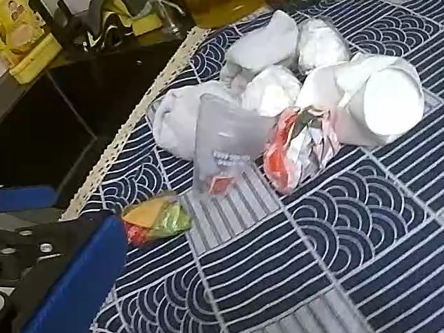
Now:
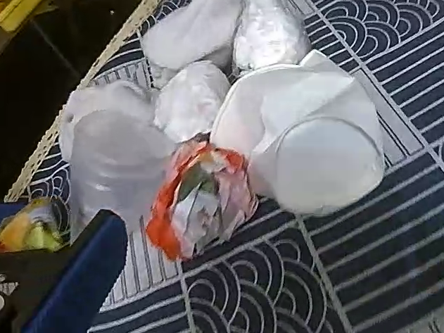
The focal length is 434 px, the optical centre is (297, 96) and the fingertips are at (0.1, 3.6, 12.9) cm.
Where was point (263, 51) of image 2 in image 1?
[323, 55]
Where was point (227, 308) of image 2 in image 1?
[329, 217]
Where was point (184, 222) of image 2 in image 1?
[296, 153]
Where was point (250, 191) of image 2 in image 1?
[336, 135]
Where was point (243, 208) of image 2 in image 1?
[333, 146]
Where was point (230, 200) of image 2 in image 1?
[328, 135]
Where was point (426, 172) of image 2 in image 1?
out of view
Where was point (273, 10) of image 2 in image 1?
[326, 29]
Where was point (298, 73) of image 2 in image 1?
[357, 60]
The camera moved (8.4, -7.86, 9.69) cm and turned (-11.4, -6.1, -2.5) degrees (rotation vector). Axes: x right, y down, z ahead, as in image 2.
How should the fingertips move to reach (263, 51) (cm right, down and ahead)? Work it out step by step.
Same point in image 1: (323, 55)
Lens distortion: small
Without the rotation = (323, 55) rotated by (11.4, 6.1, 2.5) degrees = (376, -34)
Shift in x = 376 - 263 = 113 px
Pixels from centre = 376 - 297 = 79 px
Depth = (focal length × move right - pixels from centre × move ahead) / shift = (434 × 8.4 - 79 × 9.69) / 113 = (3645.6 - 765.51) / 113 = 2880.09 / 113 = 25.5 cm
Right of the camera = (x - centre x) × depth / focal length = (263 - 297) × 25.5 / 434 = -2.0 cm
Down from the camera = (y - centre y) × depth / focal length = (51 - 96) × 25.5 / 434 = -2.6 cm
From the fingertips = (right, down, depth) - fingertips = (-2.0, -2.6, 25.5) - (0.1, 3.6, 12.9) = (-2.1, -6.2, 12.6) cm
Between the fingers? no
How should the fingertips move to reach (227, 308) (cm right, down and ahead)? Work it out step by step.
Same point in image 1: (329, 217)
Lens distortion: too large to triangulate
Depth by eye ≈ 19.2 cm
Right of the camera ≈ -3.4 cm
Down from the camera ≈ 10.3 cm
From the fingertips = (right, down, depth) - fingertips = (-3.4, 10.3, 19.2) - (0.1, 3.6, 12.9) = (-3.5, 6.7, 6.3) cm
Between the fingers? no
